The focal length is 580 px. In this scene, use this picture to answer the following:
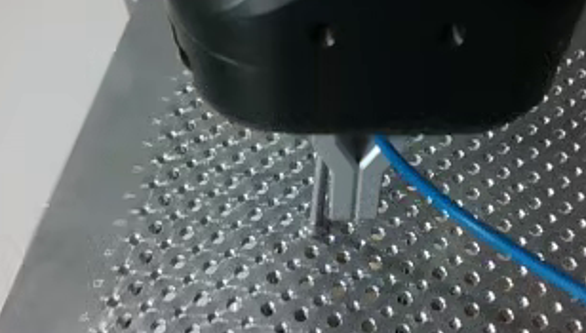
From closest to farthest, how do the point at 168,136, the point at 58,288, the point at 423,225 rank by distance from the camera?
the point at 58,288 → the point at 423,225 → the point at 168,136

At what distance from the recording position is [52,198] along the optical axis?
0.38 meters

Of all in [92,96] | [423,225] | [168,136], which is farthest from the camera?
[92,96]

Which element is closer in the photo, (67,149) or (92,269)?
(92,269)

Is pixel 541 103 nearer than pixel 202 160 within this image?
No

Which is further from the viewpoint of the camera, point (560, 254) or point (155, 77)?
point (155, 77)

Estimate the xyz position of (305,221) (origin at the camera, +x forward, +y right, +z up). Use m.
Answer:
(0.371, 0.008, -0.036)

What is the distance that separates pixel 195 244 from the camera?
36.3cm

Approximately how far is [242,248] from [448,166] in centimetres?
15.1

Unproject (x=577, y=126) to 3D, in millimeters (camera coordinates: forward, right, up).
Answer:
(412, 205, 29)

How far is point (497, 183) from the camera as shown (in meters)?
0.39

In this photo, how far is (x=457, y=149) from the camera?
401 mm

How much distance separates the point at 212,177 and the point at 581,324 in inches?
9.69

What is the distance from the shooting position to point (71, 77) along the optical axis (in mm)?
453

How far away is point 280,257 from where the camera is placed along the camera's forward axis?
1.176 ft

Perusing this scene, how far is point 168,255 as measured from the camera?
35.9 centimetres

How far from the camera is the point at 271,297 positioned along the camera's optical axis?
13.60 inches

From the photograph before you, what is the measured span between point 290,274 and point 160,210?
0.309 feet

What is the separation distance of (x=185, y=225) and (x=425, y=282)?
0.507 feet

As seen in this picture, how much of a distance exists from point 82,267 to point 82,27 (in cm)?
22.4

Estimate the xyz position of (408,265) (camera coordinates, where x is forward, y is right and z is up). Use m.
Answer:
(0.359, 0.072, -0.062)

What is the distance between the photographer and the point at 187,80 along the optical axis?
431 millimetres

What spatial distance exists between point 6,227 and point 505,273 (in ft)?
1.05
